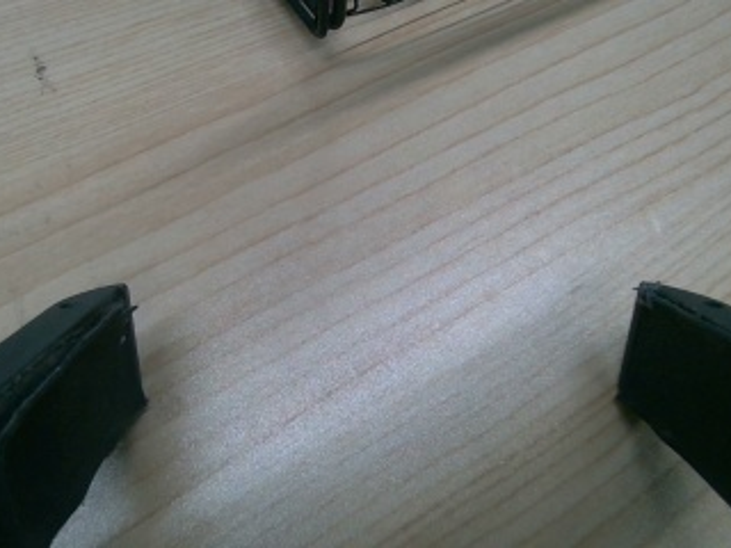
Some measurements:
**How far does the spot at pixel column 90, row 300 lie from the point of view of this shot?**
Its depth is about 73 mm.

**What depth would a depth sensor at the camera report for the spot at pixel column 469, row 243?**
Roughly 113 mm.

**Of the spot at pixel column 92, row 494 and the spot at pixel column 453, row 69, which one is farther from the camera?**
The spot at pixel column 453, row 69 is further away.

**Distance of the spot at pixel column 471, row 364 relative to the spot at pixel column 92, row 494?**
About 76 mm apart.

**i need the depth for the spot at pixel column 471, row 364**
Around 102 mm.

